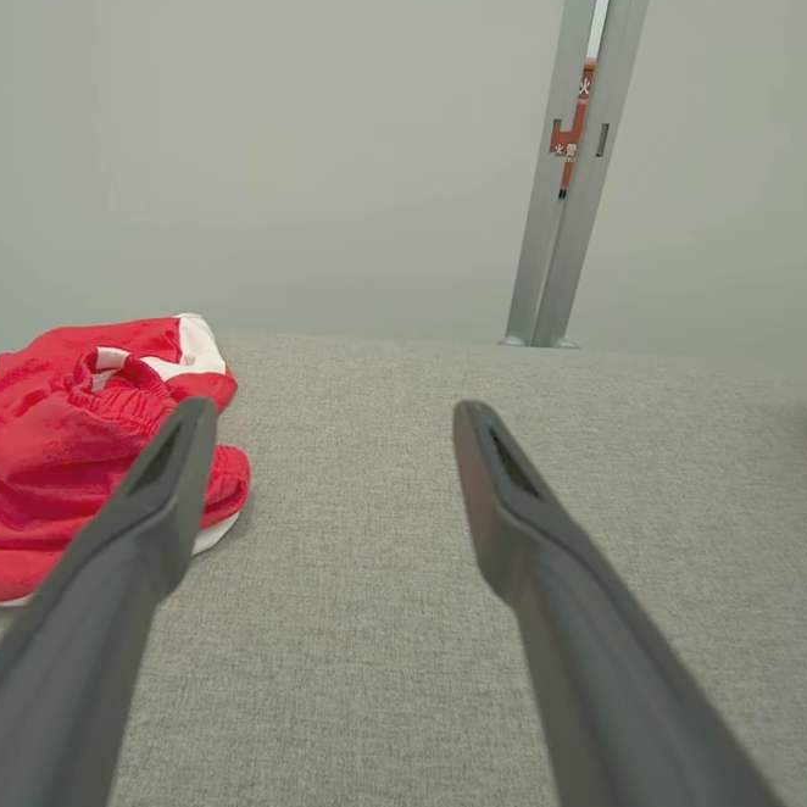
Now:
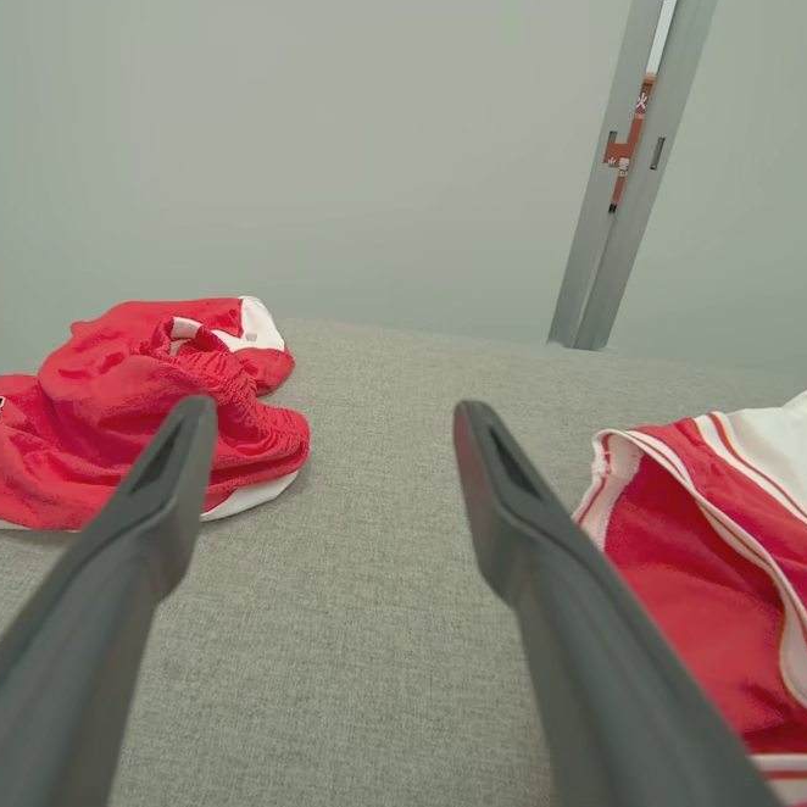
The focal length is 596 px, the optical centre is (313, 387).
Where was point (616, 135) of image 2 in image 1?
[560, 123]
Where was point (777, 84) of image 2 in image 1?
[716, 64]
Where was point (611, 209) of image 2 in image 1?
[560, 195]
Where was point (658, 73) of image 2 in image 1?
[599, 59]
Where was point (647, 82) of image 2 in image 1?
[588, 67]
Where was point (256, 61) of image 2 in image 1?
[186, 64]
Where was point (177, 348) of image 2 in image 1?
[104, 380]
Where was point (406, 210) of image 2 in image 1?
[353, 210]
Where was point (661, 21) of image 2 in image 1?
[597, 6]
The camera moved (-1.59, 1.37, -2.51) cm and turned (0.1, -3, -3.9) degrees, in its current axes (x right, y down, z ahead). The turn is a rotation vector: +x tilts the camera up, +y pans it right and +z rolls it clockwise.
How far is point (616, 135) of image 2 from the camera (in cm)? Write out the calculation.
In image 1: (560, 123)
Lens distortion: small
With the camera's turn undone = (560, 123) rotated by (-0.1, 3, 3.9) degrees = (615, 137)
Shift in y = 137 - 135 = 2 px, too small to triangulate
Depth by eye ≈ 65.0 cm
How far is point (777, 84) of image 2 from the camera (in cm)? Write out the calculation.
In image 1: (716, 64)
Lens distortion: too large to triangulate
Depth by eye ≈ 59.9 cm
